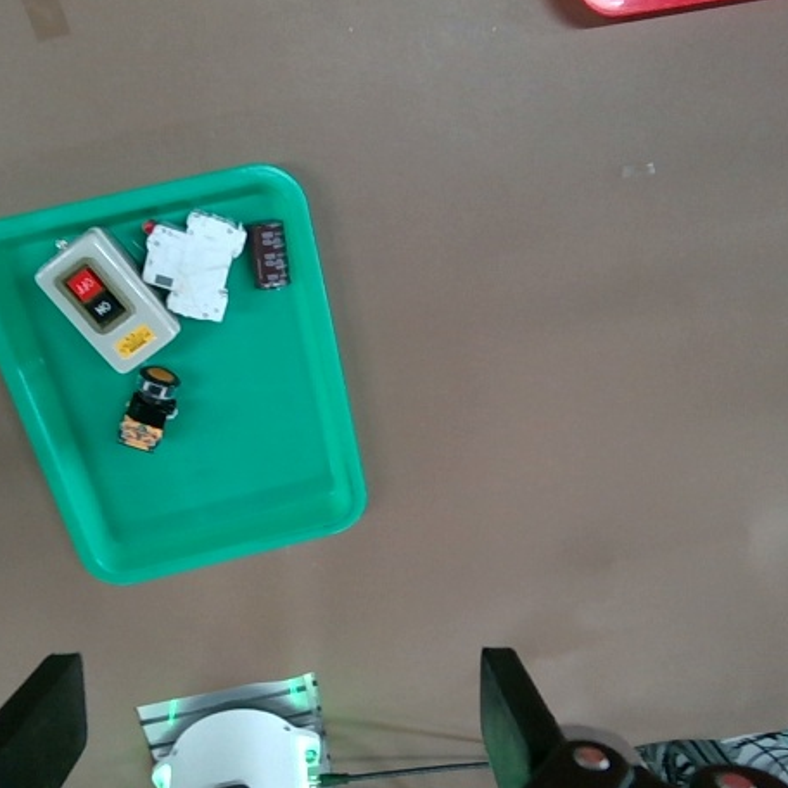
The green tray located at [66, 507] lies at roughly 58 cm from the camera.
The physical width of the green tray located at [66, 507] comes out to 27 cm.
